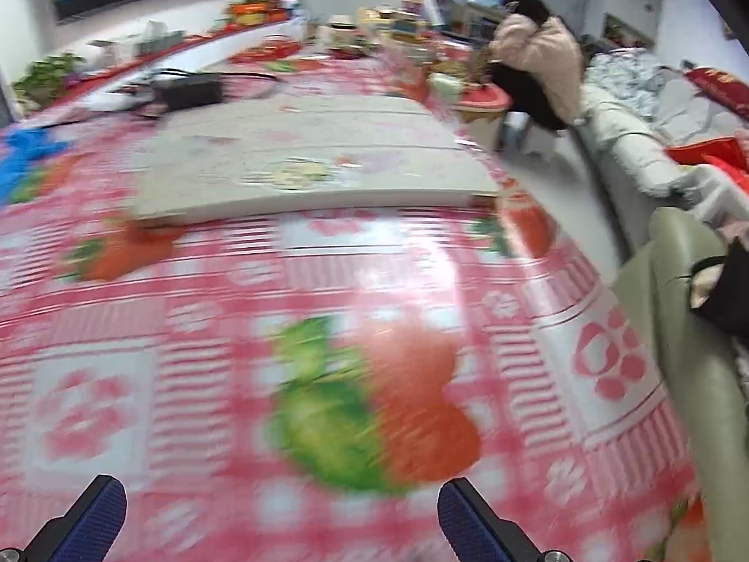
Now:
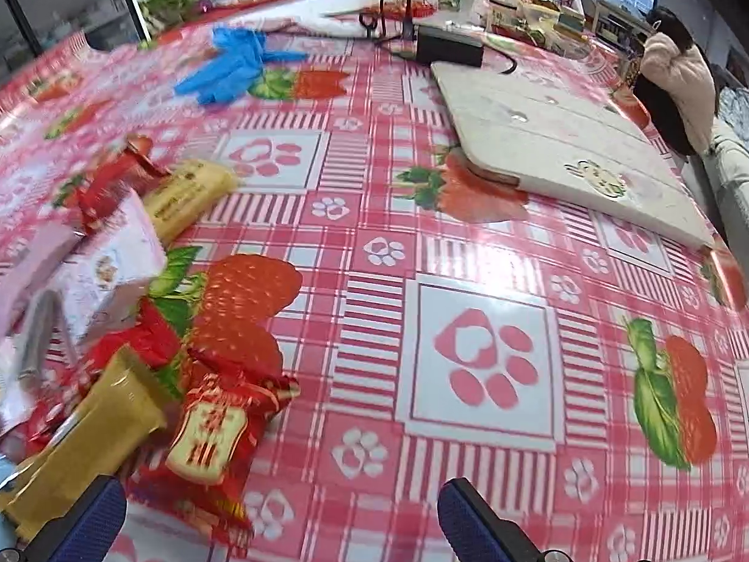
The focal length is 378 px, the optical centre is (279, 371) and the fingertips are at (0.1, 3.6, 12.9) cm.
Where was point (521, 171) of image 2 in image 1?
[178, 207]
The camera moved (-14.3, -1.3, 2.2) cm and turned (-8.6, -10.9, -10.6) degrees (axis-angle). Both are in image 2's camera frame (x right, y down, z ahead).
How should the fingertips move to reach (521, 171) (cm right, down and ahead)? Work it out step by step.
Same point in image 1: (178, 207)
Lens distortion: too large to triangulate
Estimated depth ≈ 16.5 cm
Right of the camera ≈ 14.2 cm
Down from the camera ≈ -11.7 cm
Offset = (right, down, depth) - fingertips = (14.2, -11.7, 16.5) - (0.1, 3.6, 12.9) = (14.1, -15.3, 3.6) cm
Would closing now pinch that exact spot? no
